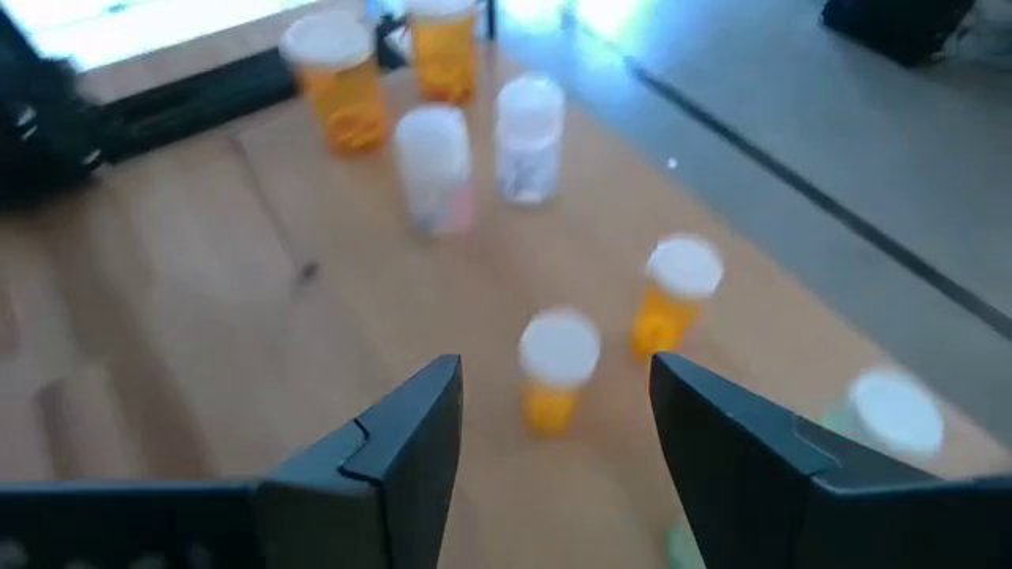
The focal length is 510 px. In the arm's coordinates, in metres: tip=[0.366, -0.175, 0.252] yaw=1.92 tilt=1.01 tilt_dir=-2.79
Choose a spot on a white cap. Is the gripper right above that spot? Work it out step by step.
White cap: at (560, 340)
Going straight down, the gripper lands at: (543, 509)
Offset right in the picture ≈ 0.005 m
Offset up in the picture ≈ 0.039 m
Picture right, in the arm's axes = (cos(yaw), sin(yaw)) = (cos(1.92), sin(1.92)) = (-0.342, 0.940)
Picture up, in the arm's axes = (-sin(yaw), cos(yaw)) = (-0.940, -0.342)
Move = offset right × picture right + offset up × picture up = 0.005 × (-0.342, 0.940) + 0.039 × (-0.940, -0.342) = (-0.038, -0.009) m
Target = tip + move = (0.366, -0.175) + (-0.038, -0.009) = (0.328, -0.184) m
Length of the move = √((-0.038)² + (-0.009)²) = 0.039 m
Lined up (within 0.02 m)? 0.039 ≥ 0.02, so no
